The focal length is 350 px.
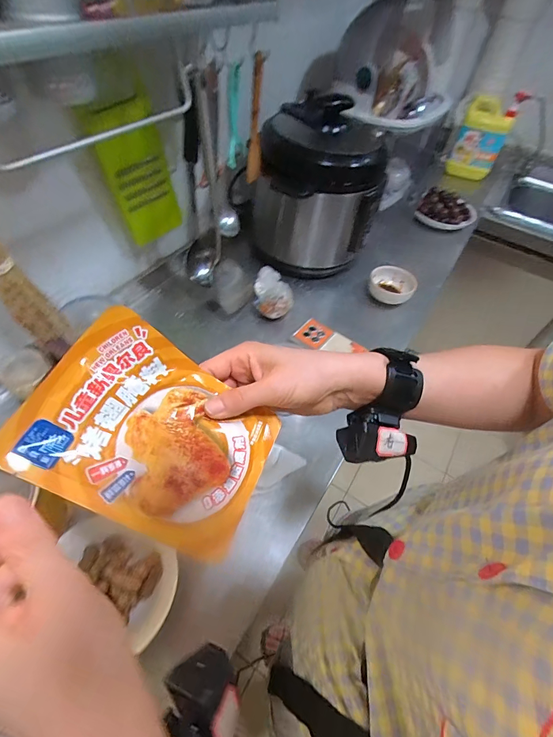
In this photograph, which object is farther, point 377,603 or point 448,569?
point 377,603

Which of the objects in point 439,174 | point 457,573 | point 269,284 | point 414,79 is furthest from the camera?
point 439,174

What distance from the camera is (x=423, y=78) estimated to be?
2.688 ft

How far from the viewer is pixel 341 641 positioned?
12.60 inches

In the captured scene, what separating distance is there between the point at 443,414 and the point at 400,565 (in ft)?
0.448

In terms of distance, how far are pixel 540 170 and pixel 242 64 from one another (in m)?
1.350

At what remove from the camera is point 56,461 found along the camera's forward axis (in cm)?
20.2

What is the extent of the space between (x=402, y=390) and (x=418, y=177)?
41.33 inches

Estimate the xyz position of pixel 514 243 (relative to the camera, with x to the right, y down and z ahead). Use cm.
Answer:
(72.4, -38.2, 107.6)

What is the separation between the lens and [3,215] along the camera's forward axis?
0.499 m

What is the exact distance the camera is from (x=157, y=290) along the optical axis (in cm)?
72.9

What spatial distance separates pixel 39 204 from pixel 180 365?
0.459 meters

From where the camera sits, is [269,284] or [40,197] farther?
[269,284]

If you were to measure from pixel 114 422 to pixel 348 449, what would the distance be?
17.6 centimetres

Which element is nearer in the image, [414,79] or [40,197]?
[40,197]

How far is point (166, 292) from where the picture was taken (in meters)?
0.736

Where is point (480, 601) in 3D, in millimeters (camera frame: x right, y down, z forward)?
(107, 122, 186)

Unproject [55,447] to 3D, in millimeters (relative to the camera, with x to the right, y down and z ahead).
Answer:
(-127, 45, 203)

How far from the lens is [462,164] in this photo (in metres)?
1.234

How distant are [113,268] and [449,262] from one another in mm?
1031

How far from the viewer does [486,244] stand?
1080 millimetres

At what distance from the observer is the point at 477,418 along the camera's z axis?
1.052 feet

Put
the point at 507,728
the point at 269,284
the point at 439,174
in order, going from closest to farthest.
the point at 507,728
the point at 269,284
the point at 439,174
